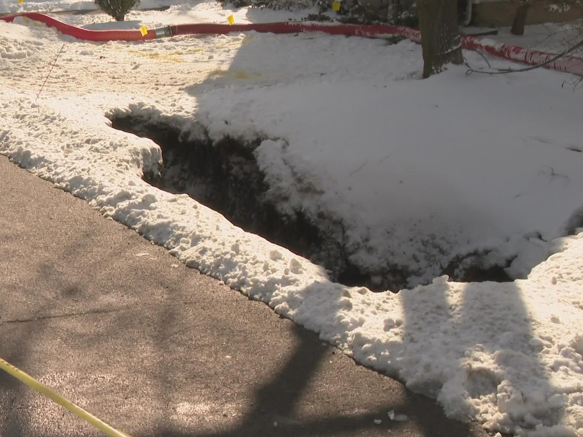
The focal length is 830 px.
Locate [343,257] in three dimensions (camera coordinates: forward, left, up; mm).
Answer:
(7179, -448, -334)

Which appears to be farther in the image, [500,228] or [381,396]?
[500,228]

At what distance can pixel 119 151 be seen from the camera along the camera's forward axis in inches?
284

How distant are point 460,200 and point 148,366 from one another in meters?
3.69

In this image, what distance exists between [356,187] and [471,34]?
6.98 metres

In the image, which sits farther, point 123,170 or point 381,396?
point 123,170

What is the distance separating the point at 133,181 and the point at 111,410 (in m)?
3.14

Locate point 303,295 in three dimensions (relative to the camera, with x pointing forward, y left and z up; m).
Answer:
(4.78, -0.07, -0.44)

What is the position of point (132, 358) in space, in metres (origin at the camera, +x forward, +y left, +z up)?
(4.17, 0.80, -0.71)

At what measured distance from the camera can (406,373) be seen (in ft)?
13.2

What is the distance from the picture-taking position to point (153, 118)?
8630mm

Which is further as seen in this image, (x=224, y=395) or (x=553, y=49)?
(x=553, y=49)

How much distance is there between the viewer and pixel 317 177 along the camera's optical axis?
7499 millimetres

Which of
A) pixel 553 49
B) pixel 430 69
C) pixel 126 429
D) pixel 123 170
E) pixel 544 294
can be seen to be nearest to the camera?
pixel 126 429

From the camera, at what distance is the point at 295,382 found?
13.2 feet

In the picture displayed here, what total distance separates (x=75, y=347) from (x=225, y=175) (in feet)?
13.3

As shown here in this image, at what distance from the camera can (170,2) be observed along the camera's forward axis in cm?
2131

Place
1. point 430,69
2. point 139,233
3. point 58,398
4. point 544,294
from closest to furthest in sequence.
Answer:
point 58,398 < point 544,294 < point 139,233 < point 430,69

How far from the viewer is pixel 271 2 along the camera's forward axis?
16.6 metres

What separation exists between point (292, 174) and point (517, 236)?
2.17 m

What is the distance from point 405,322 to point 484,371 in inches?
23.0

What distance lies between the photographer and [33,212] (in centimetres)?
614

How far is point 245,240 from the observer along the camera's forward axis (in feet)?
18.2
